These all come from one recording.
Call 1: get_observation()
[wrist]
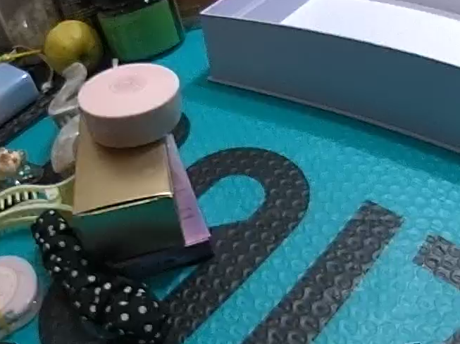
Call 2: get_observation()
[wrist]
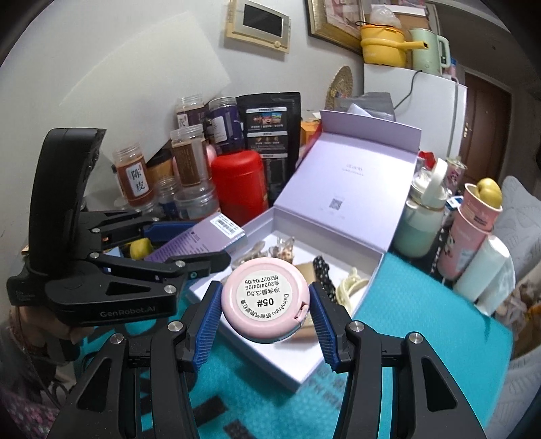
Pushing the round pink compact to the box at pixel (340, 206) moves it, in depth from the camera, farther
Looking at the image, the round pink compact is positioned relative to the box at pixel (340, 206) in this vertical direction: down.
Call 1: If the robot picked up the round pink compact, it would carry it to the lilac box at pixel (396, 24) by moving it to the right in the frame.
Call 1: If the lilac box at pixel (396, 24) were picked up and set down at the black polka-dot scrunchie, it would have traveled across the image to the left.
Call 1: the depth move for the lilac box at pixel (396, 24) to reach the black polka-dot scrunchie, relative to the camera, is closer
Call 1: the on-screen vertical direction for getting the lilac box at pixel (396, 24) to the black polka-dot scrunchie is down
